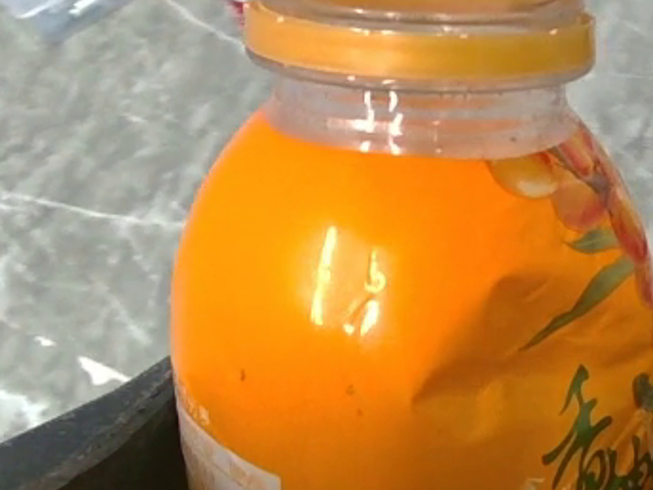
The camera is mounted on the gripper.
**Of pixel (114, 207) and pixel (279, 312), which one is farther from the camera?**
pixel (114, 207)

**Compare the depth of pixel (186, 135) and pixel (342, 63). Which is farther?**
pixel (186, 135)

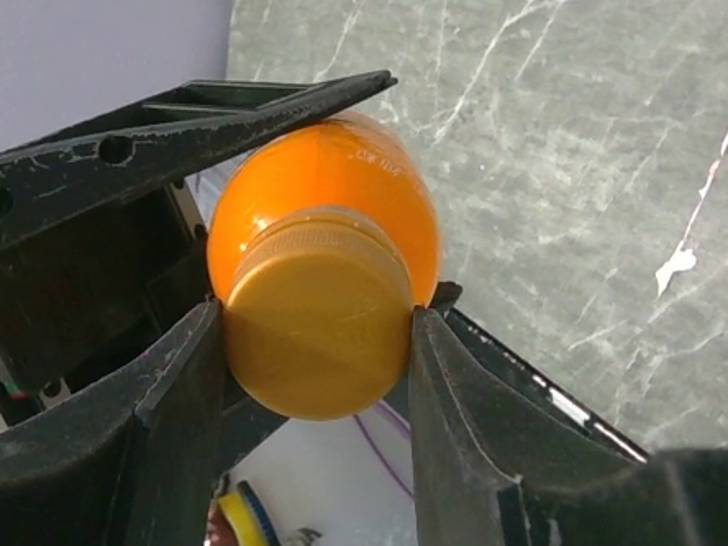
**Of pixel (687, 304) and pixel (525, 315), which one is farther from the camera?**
pixel (525, 315)

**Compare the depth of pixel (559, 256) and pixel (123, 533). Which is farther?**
pixel (559, 256)

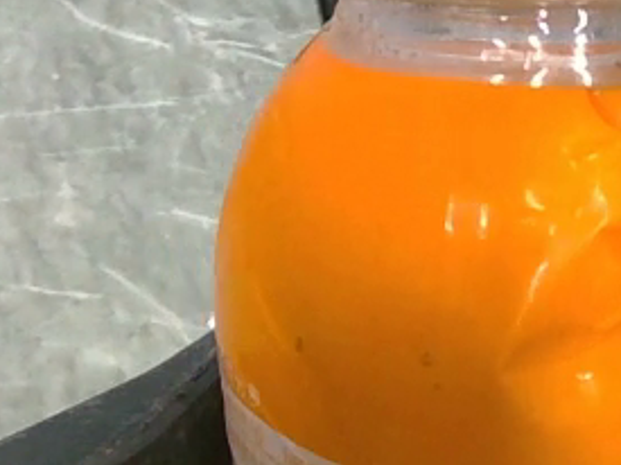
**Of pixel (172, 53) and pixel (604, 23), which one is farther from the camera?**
pixel (172, 53)

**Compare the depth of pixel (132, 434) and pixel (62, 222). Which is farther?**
pixel (62, 222)

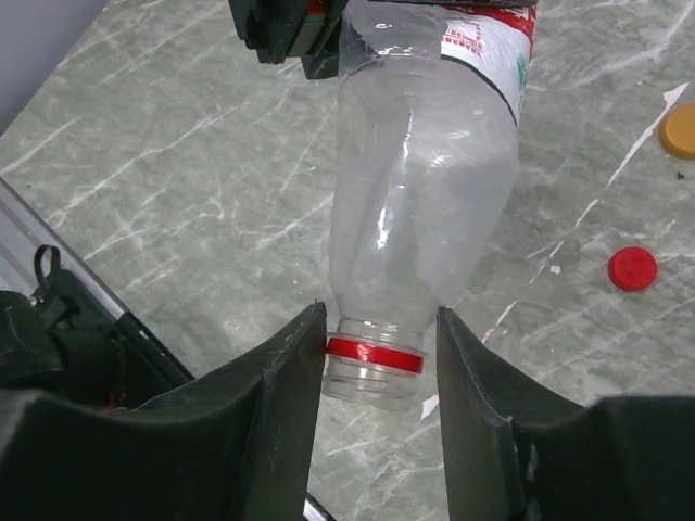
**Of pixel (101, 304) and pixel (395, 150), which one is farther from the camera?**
pixel (101, 304)

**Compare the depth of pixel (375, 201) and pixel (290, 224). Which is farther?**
pixel (290, 224)

